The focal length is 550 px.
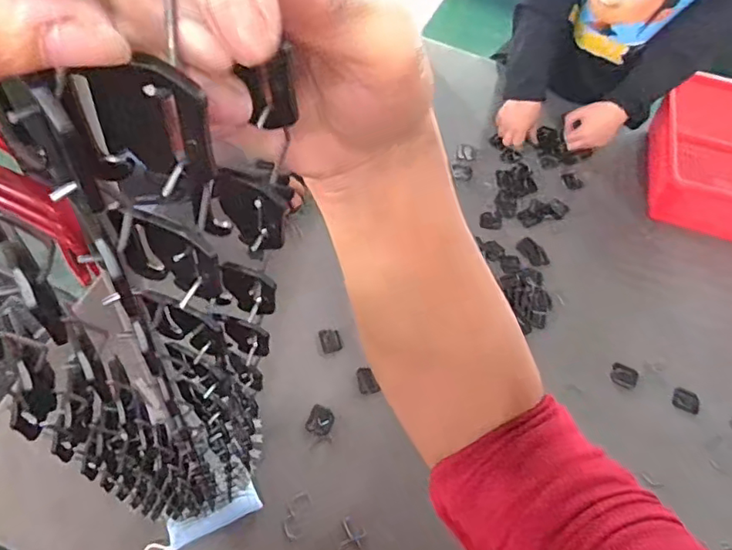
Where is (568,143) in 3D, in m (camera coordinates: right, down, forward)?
(0.403, -0.264, 1.133)

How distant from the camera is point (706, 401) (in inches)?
36.92

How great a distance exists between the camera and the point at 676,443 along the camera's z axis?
901 millimetres

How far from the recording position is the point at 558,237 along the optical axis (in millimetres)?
1082

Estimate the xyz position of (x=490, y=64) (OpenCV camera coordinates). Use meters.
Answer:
(0.280, -0.479, 1.276)

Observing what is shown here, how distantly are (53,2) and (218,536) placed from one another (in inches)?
29.43

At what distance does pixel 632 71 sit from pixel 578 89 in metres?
0.11

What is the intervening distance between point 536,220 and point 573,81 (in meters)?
0.33

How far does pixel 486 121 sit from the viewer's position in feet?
3.80

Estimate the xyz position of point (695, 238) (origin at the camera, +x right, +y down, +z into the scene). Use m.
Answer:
(0.644, -0.072, 1.128)

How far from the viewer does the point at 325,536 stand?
0.74 meters

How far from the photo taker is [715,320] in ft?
3.40

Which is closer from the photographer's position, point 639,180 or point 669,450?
point 669,450

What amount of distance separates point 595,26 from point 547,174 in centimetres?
28.4

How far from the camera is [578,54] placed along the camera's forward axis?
1136 mm

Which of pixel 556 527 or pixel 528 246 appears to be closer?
pixel 556 527

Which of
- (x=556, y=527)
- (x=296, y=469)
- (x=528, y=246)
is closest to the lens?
(x=556, y=527)

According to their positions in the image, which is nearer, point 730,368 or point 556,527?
point 556,527

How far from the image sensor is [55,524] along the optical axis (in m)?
0.67

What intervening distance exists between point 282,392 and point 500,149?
26.45 inches

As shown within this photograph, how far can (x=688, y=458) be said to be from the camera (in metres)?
0.89

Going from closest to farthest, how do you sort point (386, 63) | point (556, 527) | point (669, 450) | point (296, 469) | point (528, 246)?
point (386, 63), point (556, 527), point (296, 469), point (669, 450), point (528, 246)

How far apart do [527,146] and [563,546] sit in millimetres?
1003
